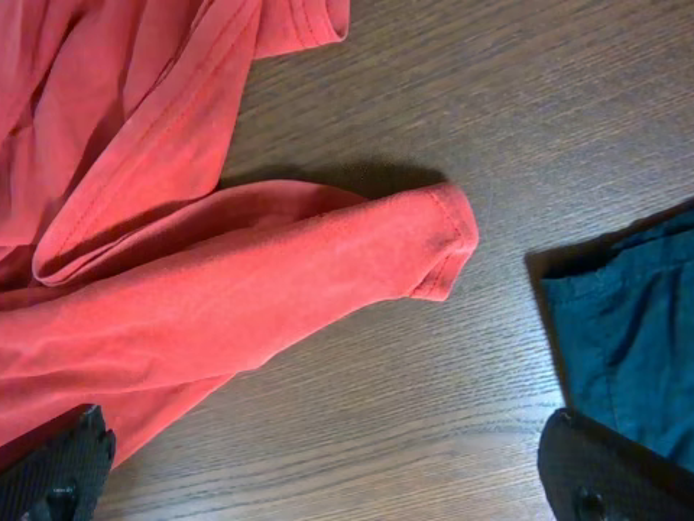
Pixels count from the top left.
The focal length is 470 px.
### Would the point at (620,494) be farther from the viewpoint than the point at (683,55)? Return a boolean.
false

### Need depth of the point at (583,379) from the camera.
9.0in

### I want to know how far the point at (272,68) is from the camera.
8.0in

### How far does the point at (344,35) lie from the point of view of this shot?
7.7in

